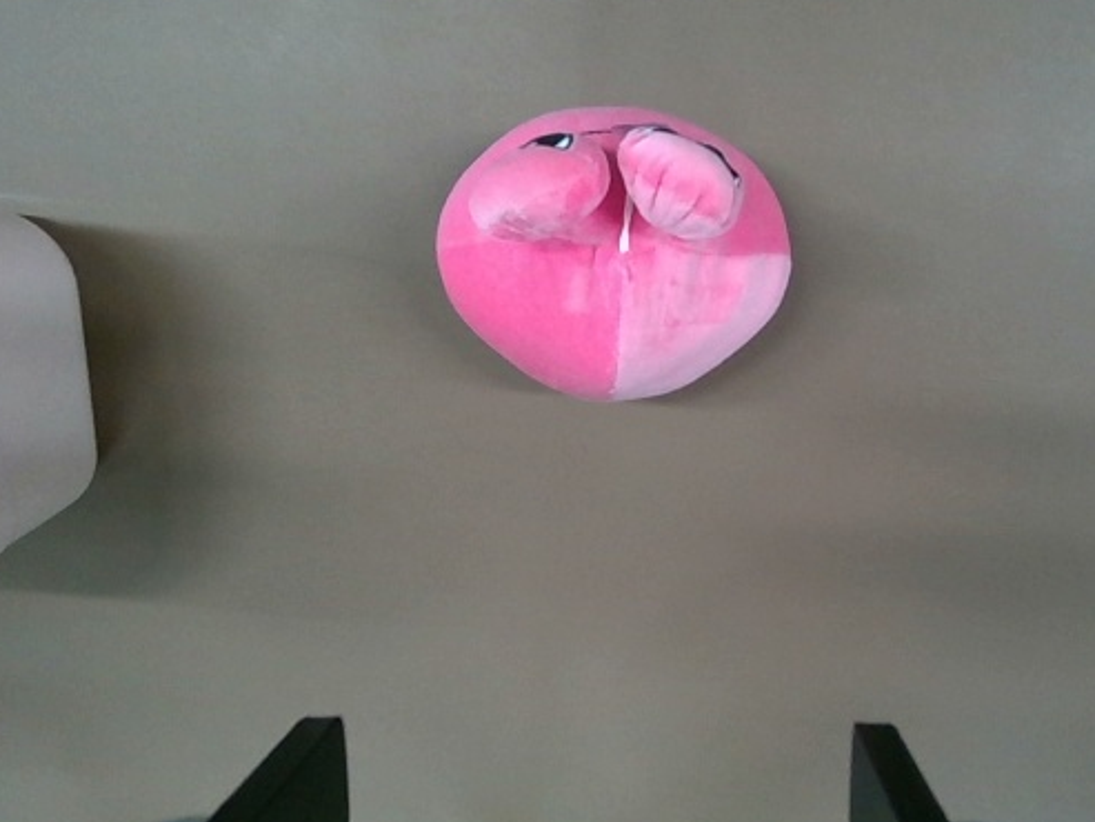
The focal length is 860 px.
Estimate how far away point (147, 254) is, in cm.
53.7
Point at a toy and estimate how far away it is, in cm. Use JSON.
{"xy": [611, 241], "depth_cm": 38.2}
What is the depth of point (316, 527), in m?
0.588
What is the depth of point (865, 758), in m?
0.140
